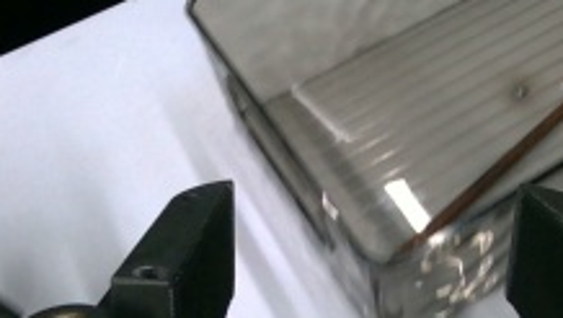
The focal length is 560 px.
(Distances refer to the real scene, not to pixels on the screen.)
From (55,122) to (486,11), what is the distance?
254 millimetres

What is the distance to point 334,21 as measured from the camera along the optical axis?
29.4cm

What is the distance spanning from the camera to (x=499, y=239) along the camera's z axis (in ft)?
0.581

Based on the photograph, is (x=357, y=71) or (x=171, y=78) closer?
(x=357, y=71)

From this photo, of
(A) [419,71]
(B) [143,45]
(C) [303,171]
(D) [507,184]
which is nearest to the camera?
(C) [303,171]

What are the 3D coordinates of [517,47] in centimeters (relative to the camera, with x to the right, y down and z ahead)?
(12.6, -5.9, 29.4)

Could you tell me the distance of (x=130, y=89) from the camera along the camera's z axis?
0.335 m

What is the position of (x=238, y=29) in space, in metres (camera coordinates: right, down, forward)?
(-0.020, -0.061, 0.270)

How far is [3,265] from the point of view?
278mm

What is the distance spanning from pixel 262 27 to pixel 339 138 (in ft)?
0.216

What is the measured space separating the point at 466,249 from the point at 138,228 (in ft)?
0.536

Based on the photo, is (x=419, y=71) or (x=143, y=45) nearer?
(x=419, y=71)

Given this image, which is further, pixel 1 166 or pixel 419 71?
pixel 1 166

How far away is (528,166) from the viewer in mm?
249

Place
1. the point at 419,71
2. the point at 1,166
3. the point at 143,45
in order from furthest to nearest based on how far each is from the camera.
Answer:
the point at 143,45, the point at 1,166, the point at 419,71

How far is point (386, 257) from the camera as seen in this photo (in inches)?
6.10

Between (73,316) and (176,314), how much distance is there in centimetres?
1.2

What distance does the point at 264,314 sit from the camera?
23.4 centimetres

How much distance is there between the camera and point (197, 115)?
1.022 ft

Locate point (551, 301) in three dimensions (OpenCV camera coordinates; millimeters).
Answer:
(43, 22, 85)

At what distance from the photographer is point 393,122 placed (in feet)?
0.922

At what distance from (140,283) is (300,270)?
178 mm
